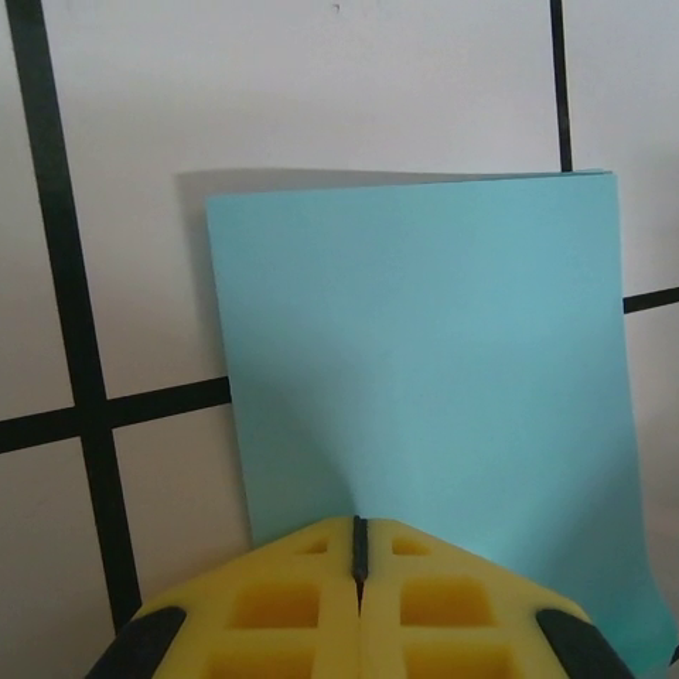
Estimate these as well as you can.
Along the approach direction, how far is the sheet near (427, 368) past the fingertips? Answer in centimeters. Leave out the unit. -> 2.1
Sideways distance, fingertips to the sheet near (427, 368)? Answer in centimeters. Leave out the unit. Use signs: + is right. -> +1.2
